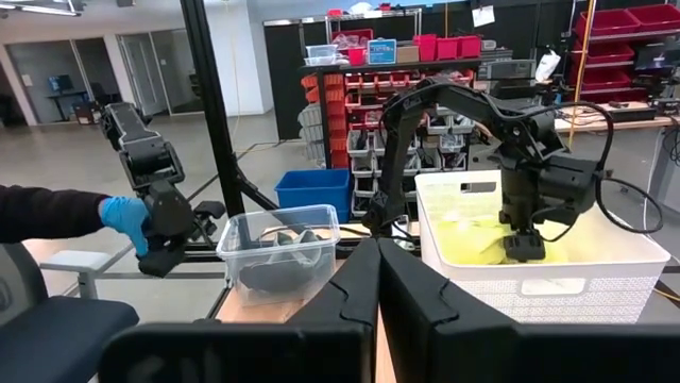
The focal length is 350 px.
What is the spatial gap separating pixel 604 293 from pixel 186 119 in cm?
606.3

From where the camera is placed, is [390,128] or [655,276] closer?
[655,276]

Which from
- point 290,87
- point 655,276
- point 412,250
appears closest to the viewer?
point 655,276

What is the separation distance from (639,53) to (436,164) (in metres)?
3.515

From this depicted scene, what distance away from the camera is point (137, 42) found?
5116 mm

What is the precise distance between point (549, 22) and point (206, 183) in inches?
183.13

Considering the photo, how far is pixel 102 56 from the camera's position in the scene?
514.3 cm

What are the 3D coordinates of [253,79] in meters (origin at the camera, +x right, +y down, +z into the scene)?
(-1.389, -1.788, 5.384)

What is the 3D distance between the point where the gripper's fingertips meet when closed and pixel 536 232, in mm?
529

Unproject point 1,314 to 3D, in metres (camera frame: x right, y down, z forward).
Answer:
(-1.218, 0.432, 1.223)

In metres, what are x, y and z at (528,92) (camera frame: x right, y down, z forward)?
(1.159, -0.628, 2.120)

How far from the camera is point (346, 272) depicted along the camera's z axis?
79 millimetres

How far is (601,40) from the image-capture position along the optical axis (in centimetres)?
408.8

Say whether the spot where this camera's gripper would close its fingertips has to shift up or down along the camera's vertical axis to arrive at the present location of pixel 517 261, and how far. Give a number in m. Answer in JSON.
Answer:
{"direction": "down", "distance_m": 0.089}

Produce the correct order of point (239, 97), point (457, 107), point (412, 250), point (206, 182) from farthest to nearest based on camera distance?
1. point (239, 97)
2. point (206, 182)
3. point (412, 250)
4. point (457, 107)

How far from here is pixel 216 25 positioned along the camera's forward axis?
16.934 feet

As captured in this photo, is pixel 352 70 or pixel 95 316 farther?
pixel 352 70

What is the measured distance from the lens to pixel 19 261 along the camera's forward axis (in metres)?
1.253

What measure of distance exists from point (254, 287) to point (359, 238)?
326mm

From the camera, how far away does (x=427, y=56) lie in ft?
7.282

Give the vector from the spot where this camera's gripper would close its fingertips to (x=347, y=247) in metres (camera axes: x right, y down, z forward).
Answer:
(0.006, 0.124, 0.804)

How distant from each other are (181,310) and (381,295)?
2.352 m

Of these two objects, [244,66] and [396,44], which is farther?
[244,66]

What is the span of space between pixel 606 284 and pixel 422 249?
1.270 ft

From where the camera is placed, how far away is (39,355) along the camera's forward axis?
1.069 metres

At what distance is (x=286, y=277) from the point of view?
0.727m

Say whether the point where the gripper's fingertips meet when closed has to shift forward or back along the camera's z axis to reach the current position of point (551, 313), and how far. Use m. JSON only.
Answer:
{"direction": "forward", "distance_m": 0.381}
